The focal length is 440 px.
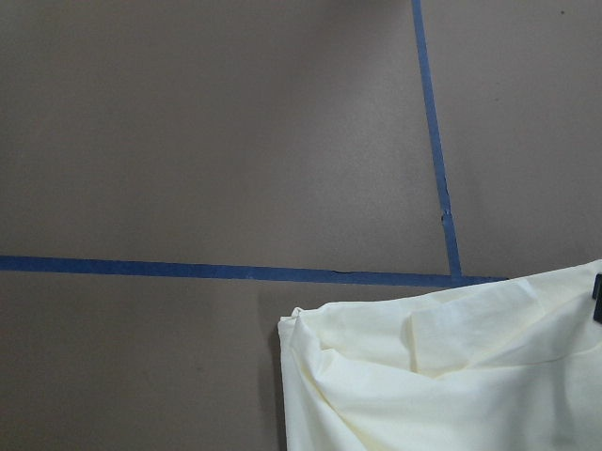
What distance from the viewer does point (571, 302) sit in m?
0.352

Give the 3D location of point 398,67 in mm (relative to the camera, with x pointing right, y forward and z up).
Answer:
(93, 420, 155)

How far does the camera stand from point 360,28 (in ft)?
1.402

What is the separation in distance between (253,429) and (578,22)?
0.552 meters

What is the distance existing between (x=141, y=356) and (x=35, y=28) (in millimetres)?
281

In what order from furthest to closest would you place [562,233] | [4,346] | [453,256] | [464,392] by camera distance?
[562,233], [453,256], [464,392], [4,346]

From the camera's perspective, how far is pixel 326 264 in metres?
0.334

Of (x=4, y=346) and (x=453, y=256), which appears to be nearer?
(x=4, y=346)

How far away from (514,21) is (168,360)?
48.7cm

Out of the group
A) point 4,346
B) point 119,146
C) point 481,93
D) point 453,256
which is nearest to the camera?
point 4,346

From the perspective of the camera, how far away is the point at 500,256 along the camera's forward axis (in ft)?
1.213

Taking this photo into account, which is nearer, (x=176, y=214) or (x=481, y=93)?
(x=176, y=214)

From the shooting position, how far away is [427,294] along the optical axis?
1.091 feet

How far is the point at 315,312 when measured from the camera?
1.018ft

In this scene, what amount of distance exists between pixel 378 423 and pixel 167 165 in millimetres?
241

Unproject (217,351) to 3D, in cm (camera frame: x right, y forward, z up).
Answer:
(-5.7, 29.7, -8.4)

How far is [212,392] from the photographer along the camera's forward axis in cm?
28.8

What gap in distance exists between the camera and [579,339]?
34.4 cm

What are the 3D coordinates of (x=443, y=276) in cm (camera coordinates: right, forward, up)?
(11.4, 35.0, -3.9)

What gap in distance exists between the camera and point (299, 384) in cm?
29.2

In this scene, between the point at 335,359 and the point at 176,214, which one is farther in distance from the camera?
the point at 176,214

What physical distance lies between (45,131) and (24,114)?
21 millimetres

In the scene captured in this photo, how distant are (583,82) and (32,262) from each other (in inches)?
21.43
